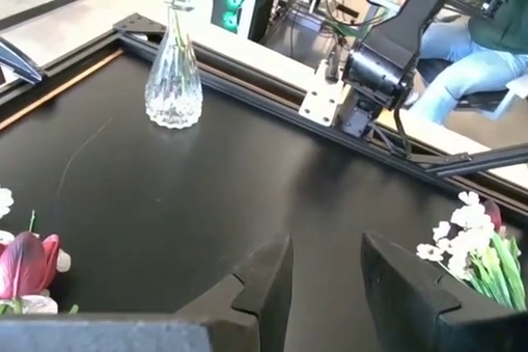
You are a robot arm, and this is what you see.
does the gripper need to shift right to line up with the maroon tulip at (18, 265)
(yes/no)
no

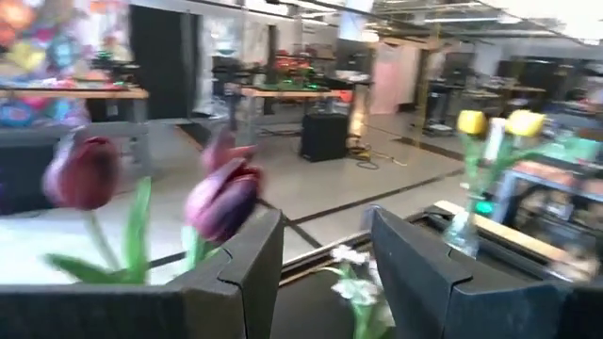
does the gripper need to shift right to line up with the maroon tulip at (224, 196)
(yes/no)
no

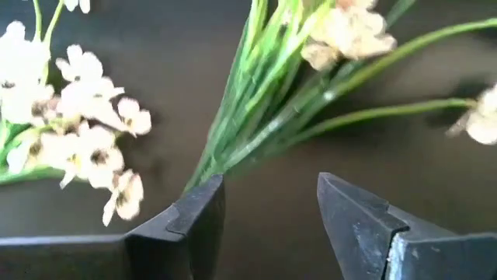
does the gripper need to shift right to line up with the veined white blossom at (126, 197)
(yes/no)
no

